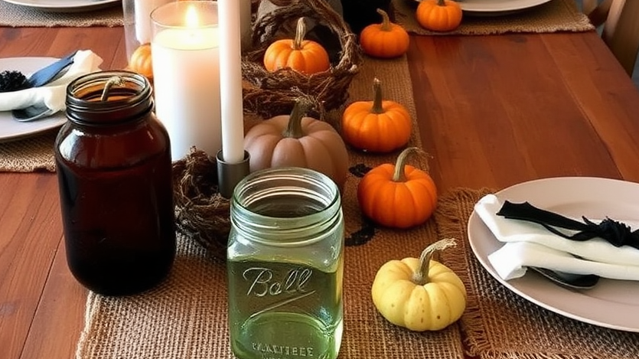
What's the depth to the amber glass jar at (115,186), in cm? 116.7 cm
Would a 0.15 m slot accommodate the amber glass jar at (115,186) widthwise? Yes
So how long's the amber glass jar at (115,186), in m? 0.194 m
